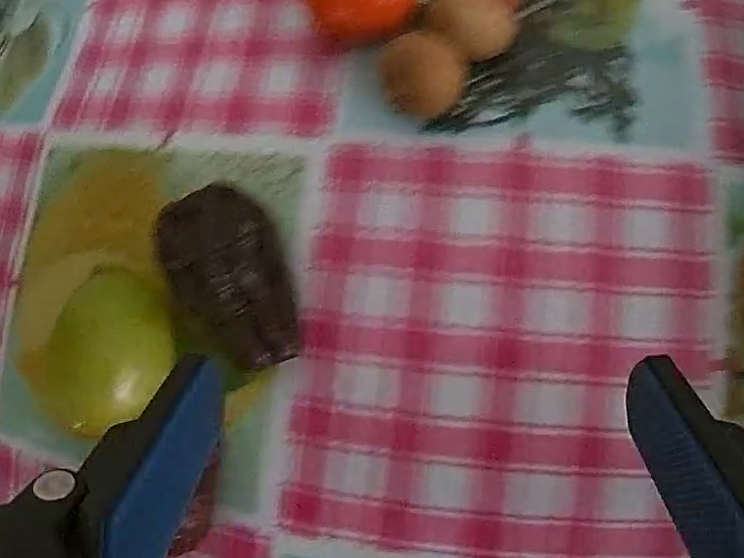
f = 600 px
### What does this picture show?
A gripper with dark, blue-padded fingers is over a pink and white checked tablecloth printed with fruit, where a dark brown, ridged object lies.

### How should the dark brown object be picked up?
Gently, gripping across its narrower sides.

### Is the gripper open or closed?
It is open.

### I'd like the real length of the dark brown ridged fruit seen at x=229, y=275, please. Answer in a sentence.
I'd guess 5.5 cm.

